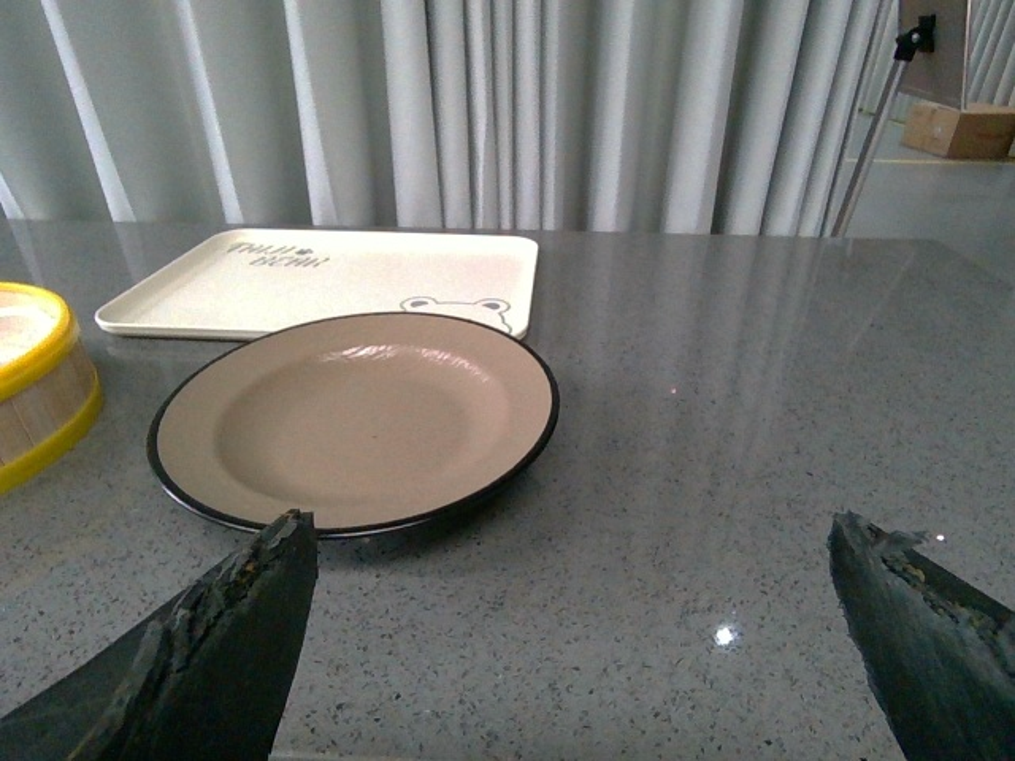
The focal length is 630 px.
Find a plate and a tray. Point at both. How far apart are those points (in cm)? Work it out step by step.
Plate: at (357, 420), depth: about 38.5 cm
Tray: at (324, 278), depth: about 64.2 cm
Offset in the image plane: about 16.3 cm
Depth offset = 64.2 - 38.5 = 25.7 cm
Total distance = sqrt(offset in the image plane^2 + depth offset^2) = sqrt(16.3^2 + 25.7^2) = 30.4 cm
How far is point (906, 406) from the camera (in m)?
0.44
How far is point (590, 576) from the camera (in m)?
0.31
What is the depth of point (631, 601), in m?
0.29
